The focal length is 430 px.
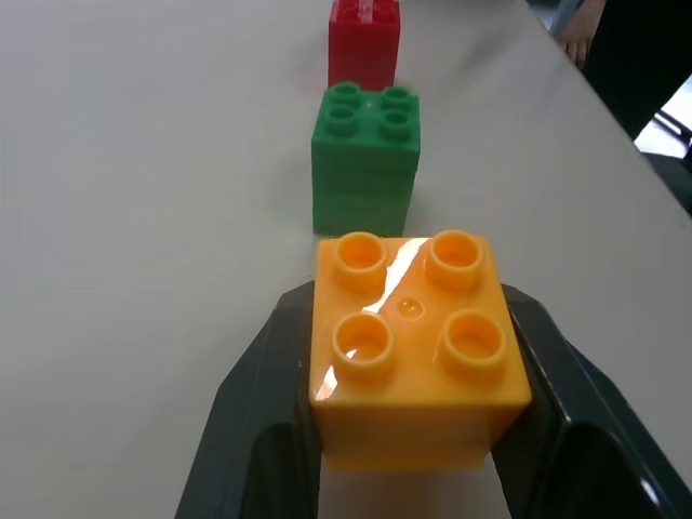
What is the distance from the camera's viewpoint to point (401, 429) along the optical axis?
0.068 m

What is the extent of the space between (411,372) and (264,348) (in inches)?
0.92

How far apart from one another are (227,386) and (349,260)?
3.0 cm

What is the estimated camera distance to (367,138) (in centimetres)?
12.3

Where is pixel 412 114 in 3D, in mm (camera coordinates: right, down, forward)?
(20, -45, 129)

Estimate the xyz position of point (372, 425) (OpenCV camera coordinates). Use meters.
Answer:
(0.004, 0.026, 0.067)

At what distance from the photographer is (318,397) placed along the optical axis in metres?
0.062

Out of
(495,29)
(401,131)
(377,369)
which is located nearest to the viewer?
(377,369)

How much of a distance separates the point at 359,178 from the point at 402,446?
3.17 inches

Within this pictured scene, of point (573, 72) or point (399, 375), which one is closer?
point (399, 375)

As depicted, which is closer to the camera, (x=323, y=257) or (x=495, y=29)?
(x=323, y=257)

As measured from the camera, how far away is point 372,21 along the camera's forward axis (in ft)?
0.583

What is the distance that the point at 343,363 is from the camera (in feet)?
0.202

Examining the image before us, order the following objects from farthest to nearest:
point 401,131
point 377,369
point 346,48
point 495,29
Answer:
point 495,29
point 346,48
point 401,131
point 377,369

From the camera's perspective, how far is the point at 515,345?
0.068m

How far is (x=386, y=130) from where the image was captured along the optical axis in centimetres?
12.2

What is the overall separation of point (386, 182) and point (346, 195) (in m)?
0.013

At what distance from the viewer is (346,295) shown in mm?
74

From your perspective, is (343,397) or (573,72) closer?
(343,397)

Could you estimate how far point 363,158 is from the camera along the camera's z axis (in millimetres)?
125

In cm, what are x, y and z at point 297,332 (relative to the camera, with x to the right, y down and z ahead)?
(-0.8, 1.2, 7.2)

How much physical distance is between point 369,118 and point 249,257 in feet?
0.189
